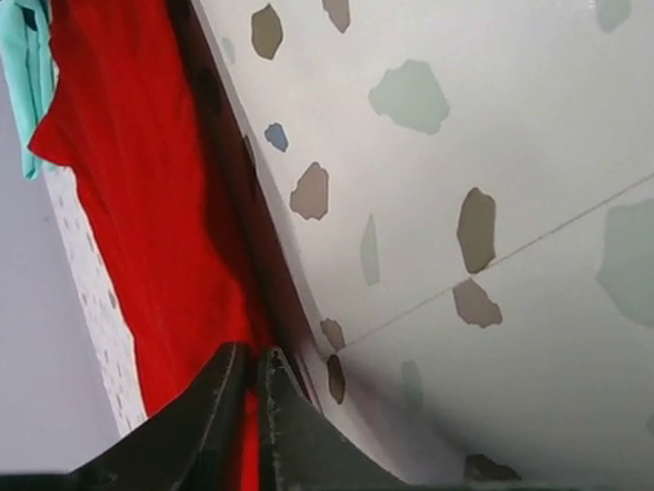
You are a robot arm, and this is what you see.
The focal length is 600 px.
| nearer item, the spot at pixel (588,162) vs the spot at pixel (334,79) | spot at pixel (588,162) |
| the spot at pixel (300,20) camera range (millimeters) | 127 |
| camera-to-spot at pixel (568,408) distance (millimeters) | 88 |
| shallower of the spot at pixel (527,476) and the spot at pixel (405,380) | spot at pixel (527,476) |
